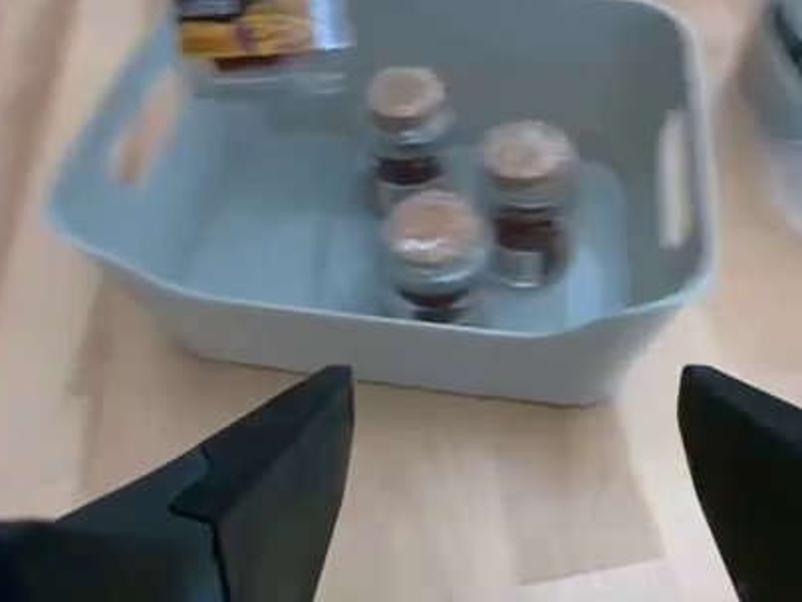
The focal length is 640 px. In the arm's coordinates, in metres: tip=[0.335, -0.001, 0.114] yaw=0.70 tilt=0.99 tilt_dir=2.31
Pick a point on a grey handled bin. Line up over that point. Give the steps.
Grey handled bin: at (411, 348)
Going straight down, the gripper lands at: (512, 558)
Error right in the picture ≈ -0.029 m
Error up in the picture ≈ 0.054 m
Picture right, in the arm's axes = (cos(yaw), sin(yaw)) = (cos(0.70), sin(0.70)) = (0.765, 0.644)
Picture up, in the arm's axes = (-sin(yaw), cos(yaw)) = (-0.644, 0.765)
Move = error right · picture right + error up · picture up = -0.029 · (0.765, 0.644) + 0.054 · (-0.644, 0.765) = (-0.057, 0.023) m
Goal = tip + move = (0.335, -0.001) + (-0.057, 0.023) = (0.278, 0.022) m
Length of the move = √((-0.057)² + 0.023²) = 0.061 m
Already lined up (within 0.02 m)? 0.061 ≥ 0.02, so no
